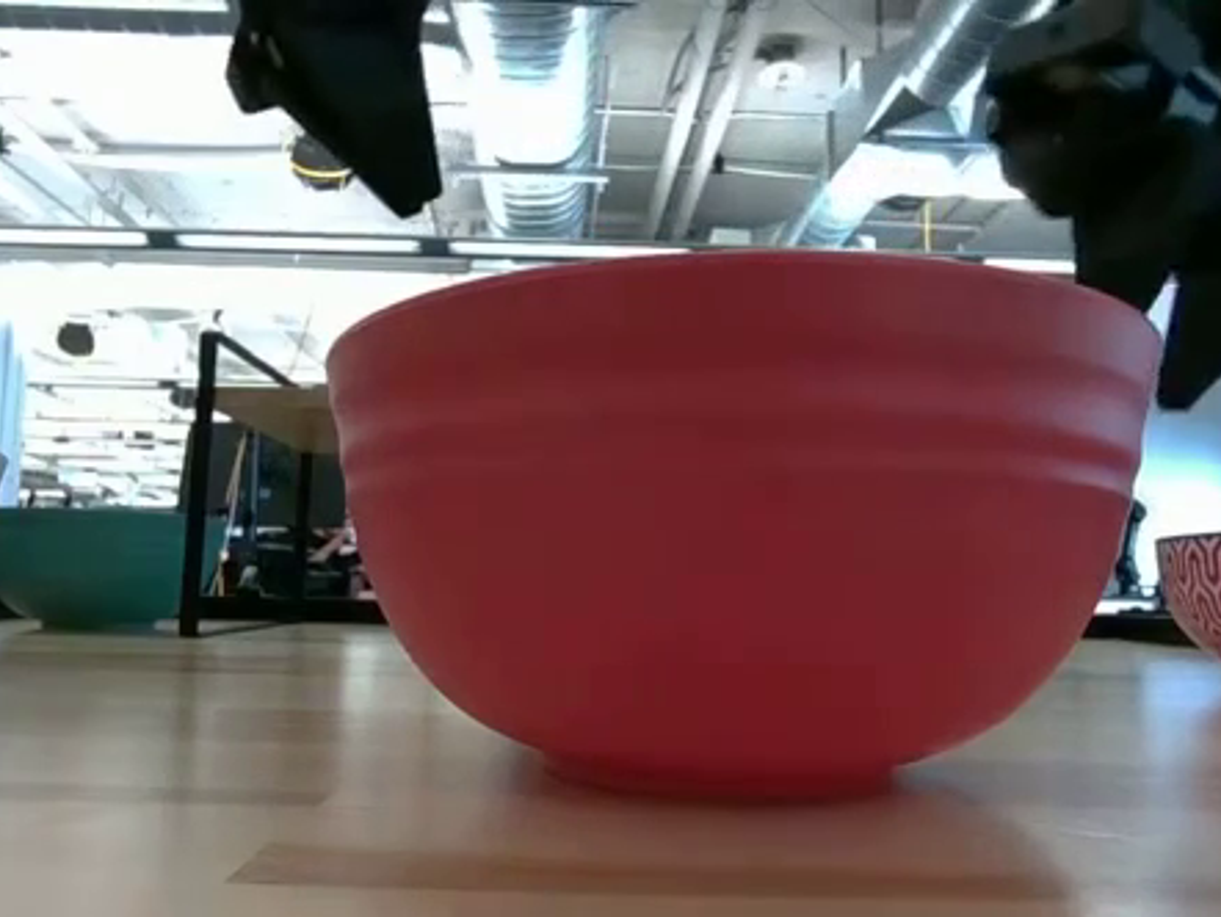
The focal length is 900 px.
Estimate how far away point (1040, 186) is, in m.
0.39
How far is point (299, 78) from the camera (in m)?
0.35
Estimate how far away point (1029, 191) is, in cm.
39.0
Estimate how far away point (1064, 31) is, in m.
0.28
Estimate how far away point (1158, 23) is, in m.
0.26
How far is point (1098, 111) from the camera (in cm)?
29.8
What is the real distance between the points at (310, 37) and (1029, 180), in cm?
29.5
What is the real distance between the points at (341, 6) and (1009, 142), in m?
0.27
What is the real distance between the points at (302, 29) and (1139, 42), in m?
0.26
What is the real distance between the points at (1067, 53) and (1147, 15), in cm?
2.2
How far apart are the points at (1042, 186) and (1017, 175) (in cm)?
1.4
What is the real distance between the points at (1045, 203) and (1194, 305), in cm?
8.2
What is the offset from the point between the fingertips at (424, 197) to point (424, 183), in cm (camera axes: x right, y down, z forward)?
0.3, 0.0, -1.6
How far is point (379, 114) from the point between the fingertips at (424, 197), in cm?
3.9
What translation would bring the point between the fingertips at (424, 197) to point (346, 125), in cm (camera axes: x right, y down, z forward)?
-3.1, -2.9, 0.0
